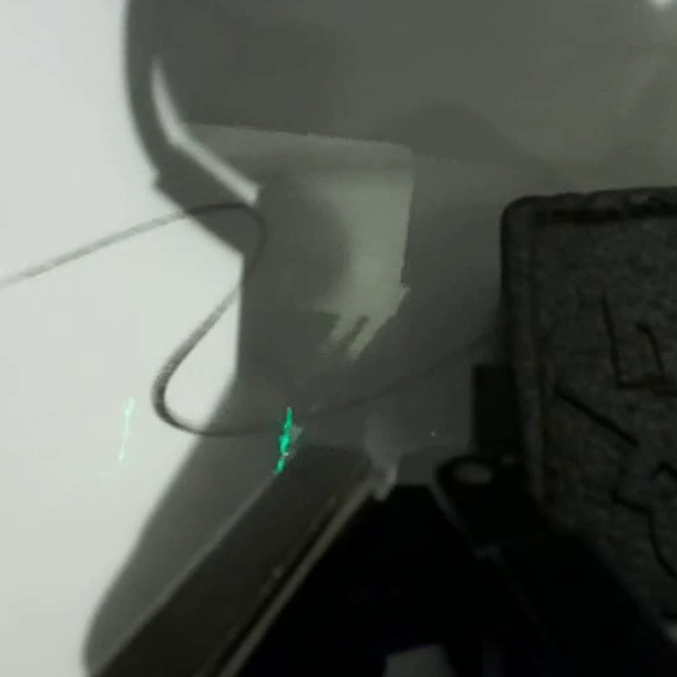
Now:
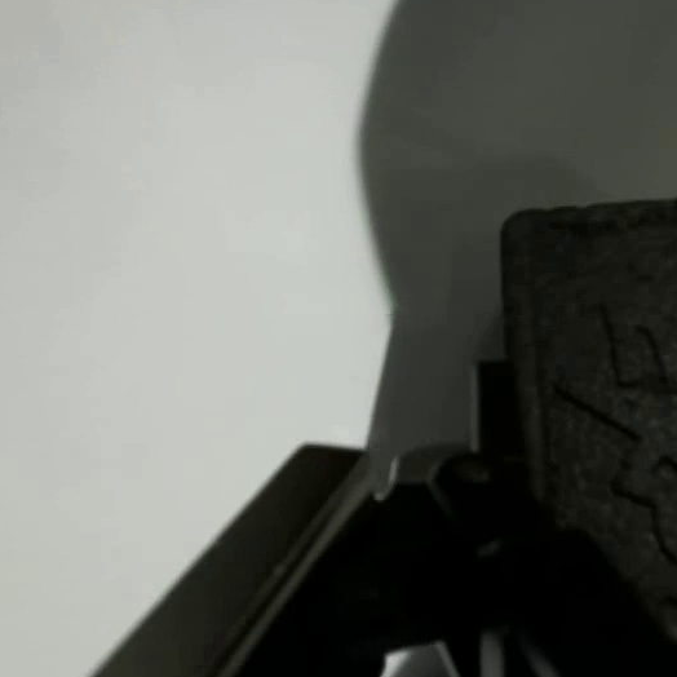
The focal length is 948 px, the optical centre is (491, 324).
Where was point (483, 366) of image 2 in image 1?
on the gripper
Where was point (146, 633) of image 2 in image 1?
on the gripper
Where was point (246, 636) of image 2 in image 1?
on the gripper
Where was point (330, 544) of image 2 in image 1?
on the gripper
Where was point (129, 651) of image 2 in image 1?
on the gripper
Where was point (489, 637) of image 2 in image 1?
on the gripper
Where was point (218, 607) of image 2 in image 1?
on the gripper
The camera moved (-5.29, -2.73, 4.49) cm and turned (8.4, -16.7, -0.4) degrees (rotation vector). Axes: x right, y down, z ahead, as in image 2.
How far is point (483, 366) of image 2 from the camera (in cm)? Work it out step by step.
In image 1: it moves with the camera, so can't triangulate
Depth by eye: about 15.6 cm
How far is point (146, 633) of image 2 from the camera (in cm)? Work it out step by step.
In image 1: it moves with the camera, so can't triangulate
Depth by eye: about 9.3 cm
